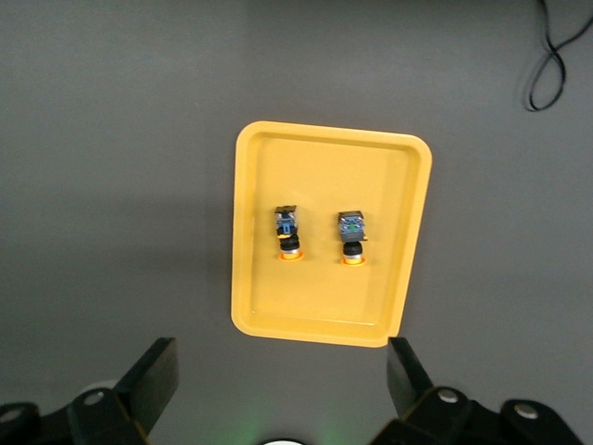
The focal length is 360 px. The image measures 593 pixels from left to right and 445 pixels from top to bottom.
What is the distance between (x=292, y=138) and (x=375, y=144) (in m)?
0.115

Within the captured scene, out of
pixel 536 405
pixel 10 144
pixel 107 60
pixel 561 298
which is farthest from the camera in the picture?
pixel 561 298

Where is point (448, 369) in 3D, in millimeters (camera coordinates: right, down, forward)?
(257, 250, 610)

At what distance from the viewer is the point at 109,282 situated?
58.9cm

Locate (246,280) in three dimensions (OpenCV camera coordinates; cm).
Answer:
(-8.3, 8.8, 56.0)

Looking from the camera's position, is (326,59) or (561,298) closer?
(326,59)

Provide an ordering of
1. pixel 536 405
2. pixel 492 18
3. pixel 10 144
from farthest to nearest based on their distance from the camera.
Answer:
pixel 10 144 > pixel 492 18 > pixel 536 405

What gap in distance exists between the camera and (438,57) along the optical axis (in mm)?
466

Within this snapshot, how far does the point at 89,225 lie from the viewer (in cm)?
56.0

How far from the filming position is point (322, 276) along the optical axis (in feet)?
1.858

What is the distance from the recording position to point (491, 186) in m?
0.514

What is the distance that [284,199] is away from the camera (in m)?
0.531

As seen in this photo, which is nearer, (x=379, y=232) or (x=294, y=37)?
(x=294, y=37)

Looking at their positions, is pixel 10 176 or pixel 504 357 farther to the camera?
pixel 504 357

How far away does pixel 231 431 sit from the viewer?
2.213ft

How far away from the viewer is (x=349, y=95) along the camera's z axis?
19.10 inches

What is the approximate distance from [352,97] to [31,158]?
1.577 feet

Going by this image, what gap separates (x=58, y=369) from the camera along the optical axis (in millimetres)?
648

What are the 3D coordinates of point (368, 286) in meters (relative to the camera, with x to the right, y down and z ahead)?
(0.109, 0.100, 0.568)

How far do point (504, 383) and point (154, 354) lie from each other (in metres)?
0.671

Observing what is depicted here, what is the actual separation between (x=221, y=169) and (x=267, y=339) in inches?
11.62

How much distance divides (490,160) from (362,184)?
7.17 inches

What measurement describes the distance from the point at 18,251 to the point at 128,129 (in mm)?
287
